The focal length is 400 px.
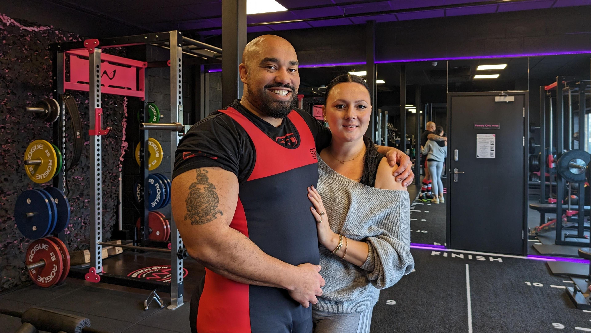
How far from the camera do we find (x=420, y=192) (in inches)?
320

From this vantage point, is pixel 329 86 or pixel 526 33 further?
pixel 526 33

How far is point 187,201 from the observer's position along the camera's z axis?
1.05 meters

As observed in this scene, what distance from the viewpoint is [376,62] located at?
19.2ft

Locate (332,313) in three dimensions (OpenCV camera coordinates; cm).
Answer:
(14, 53, 145)

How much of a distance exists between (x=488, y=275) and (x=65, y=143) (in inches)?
182

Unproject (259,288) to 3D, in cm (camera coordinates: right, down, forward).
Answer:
(-11, 36, 119)

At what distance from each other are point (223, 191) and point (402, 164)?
73 centimetres

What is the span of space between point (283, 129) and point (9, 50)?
3570mm

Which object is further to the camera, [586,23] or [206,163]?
[586,23]

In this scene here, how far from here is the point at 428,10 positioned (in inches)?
192

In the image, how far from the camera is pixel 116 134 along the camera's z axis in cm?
510

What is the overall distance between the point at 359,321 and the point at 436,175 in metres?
5.79

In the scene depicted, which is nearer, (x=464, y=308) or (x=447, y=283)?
(x=464, y=308)

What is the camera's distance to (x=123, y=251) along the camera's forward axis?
16.5ft

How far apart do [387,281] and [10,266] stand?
151 inches

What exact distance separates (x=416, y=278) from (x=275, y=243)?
3.24 metres

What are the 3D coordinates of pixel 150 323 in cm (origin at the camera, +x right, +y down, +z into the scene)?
(-111, 119, 307)

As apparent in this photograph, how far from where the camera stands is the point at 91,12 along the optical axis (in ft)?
15.3

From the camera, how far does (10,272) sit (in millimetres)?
3740

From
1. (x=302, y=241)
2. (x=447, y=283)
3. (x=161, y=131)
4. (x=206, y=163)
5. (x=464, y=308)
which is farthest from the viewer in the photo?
(x=161, y=131)

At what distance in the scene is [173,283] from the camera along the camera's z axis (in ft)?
10.8

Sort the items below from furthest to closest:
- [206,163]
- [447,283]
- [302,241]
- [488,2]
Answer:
[488,2] → [447,283] → [302,241] → [206,163]
